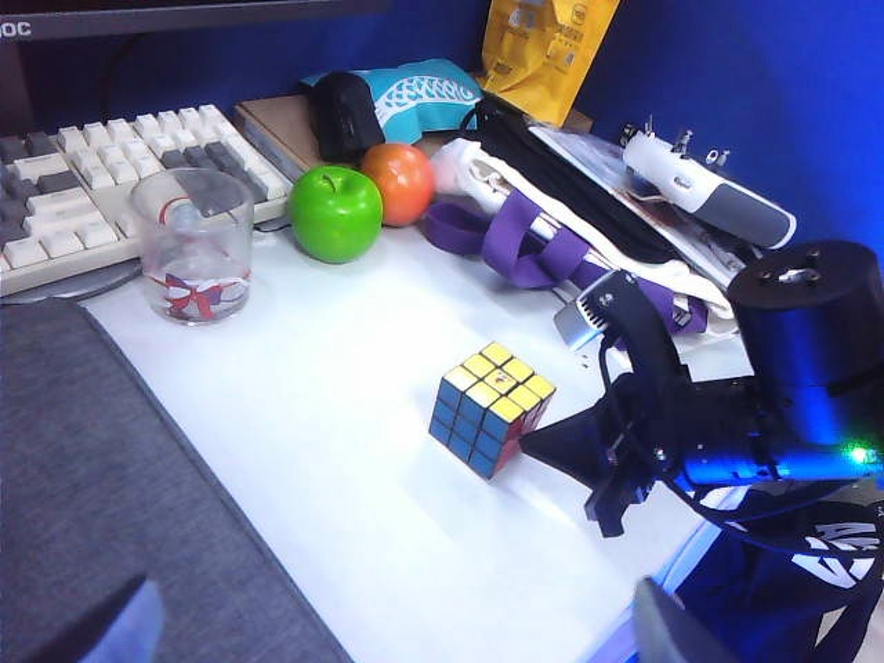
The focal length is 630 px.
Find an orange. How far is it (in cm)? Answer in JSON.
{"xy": [401, 183], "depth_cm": 56.8}
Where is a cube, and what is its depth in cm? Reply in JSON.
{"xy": [491, 408], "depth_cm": 39.8}
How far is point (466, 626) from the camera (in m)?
0.354
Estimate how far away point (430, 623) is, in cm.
35.1
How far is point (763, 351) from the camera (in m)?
0.283
